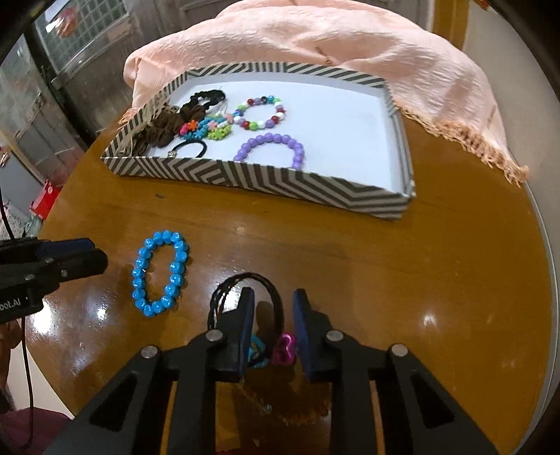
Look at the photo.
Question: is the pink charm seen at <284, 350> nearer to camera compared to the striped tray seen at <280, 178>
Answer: yep

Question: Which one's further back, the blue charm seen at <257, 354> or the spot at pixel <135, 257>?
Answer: The spot at pixel <135, 257> is the farther one.

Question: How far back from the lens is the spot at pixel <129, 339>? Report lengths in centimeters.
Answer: 13.3cm.

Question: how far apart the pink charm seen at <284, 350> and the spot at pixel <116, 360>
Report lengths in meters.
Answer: Roughly 0.144m.

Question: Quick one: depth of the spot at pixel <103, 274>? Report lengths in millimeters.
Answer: It's 162mm away.

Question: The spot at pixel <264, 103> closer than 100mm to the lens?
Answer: nope

